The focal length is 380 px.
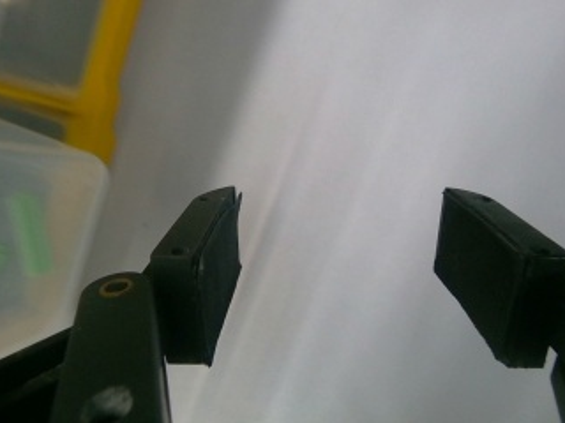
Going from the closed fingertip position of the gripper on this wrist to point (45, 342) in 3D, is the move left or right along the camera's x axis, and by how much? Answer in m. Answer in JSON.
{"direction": "left", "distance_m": 0.057}

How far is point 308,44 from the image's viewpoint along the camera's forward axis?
21.8 centimetres

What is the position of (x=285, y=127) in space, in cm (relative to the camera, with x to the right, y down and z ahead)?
(0.2, -4.9, 22.5)

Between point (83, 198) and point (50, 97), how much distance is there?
6.0 centimetres

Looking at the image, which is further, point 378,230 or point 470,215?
point 378,230

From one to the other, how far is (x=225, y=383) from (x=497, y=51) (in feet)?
0.819

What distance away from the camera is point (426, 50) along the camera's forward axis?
20.6cm

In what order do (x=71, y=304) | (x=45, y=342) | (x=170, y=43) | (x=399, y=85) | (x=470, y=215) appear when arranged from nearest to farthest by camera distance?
(x=45, y=342)
(x=470, y=215)
(x=399, y=85)
(x=170, y=43)
(x=71, y=304)

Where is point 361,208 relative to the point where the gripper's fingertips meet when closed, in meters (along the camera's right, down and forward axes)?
(0.030, -0.004, 0.108)

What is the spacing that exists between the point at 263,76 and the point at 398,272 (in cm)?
13.8

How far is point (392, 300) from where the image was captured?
0.220 m

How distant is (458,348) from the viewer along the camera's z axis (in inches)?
8.46

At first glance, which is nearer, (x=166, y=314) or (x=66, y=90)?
(x=166, y=314)

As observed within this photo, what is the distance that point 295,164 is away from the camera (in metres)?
0.225

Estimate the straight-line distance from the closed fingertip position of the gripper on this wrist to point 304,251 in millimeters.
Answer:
119

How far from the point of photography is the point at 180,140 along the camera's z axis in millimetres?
237

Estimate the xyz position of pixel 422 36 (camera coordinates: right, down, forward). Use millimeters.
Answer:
(77, -96, 206)

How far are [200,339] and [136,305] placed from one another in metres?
0.017

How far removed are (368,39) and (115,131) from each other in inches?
6.40

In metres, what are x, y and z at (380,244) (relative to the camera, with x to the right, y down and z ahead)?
(0.057, 0.019, 0.219)

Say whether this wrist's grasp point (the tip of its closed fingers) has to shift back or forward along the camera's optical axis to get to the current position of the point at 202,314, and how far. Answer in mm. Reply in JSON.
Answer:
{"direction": "back", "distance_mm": 34}

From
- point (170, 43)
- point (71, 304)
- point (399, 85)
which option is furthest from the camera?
point (71, 304)

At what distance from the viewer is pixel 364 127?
21.6 centimetres

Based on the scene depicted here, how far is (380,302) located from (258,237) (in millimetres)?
81

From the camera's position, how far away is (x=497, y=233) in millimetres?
79

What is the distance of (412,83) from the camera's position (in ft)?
0.685
